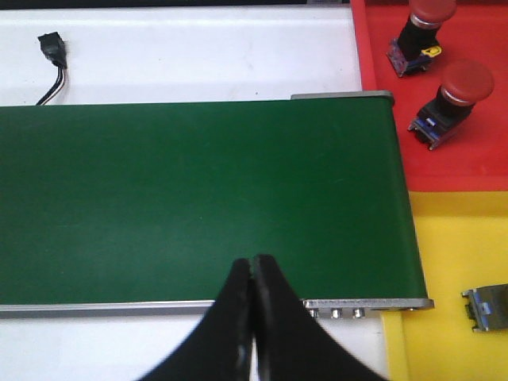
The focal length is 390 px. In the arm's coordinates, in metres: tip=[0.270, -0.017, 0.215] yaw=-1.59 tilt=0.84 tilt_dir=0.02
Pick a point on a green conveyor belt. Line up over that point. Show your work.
Green conveyor belt: pixel (199, 198)
Where the gripper would land: (271, 337)
Gap right in the image ≈ -0.047 m
Gap up in the image ≈ 0.091 m
Image right, in the arm's axes = (cos(yaw), sin(yaw)) = (cos(-1.59), sin(-1.59)) = (-0.019, -1.000)
Image up, in the arm's axes = (-sin(yaw), cos(yaw)) = (1.000, -0.019)
Move = gap right × image right + gap up × image up = -0.047 × (-0.019, -1.000) + 0.091 × (1.000, -0.019) = (0.092, 0.045) m
Target = tip + move = (0.270, -0.017) + (0.092, 0.045) = (0.362, 0.028) m
Distance to move = √(0.092² + 0.045²) = 0.102 m
Lined up before the move (within 0.02 m)? 0.102 ≥ 0.02, so no
